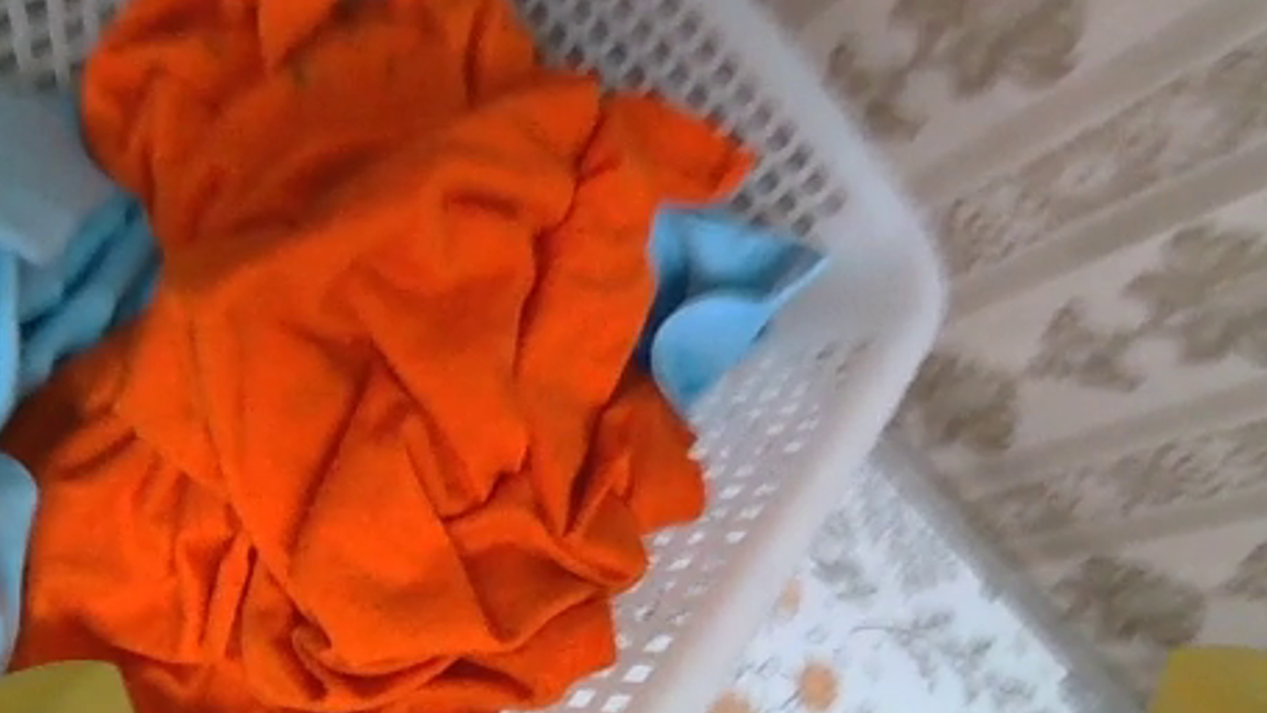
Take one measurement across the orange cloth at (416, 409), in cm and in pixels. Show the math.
Physical span ≈ 17.3 cm
Endpoints: (105, 340), (698, 473)
Apparent span = √((698 - 105)² + (473 - 340)²) = 608 px
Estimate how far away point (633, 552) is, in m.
0.307
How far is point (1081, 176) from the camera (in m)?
0.400
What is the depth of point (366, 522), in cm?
26.6
